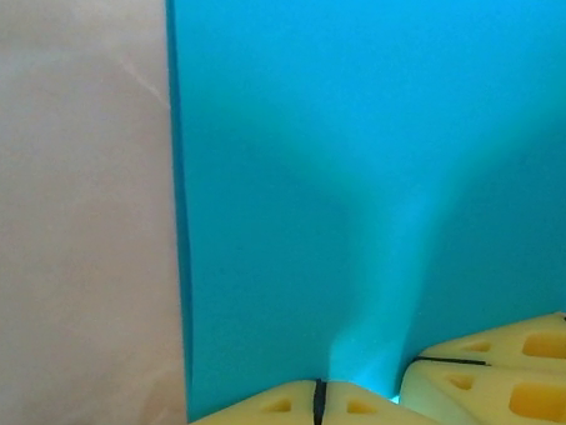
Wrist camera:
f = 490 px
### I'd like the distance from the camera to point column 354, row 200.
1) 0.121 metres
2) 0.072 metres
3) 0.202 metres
2)

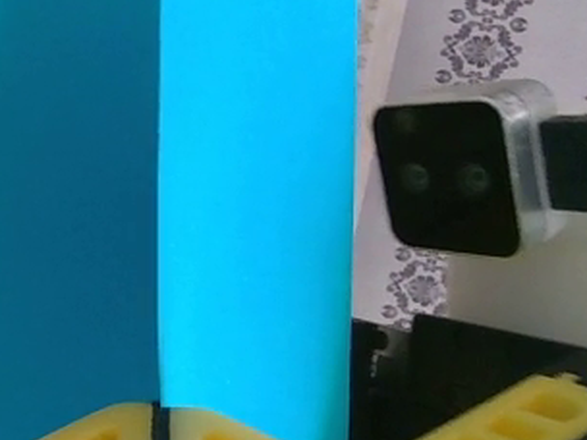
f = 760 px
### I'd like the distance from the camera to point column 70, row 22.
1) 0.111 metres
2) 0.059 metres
1)

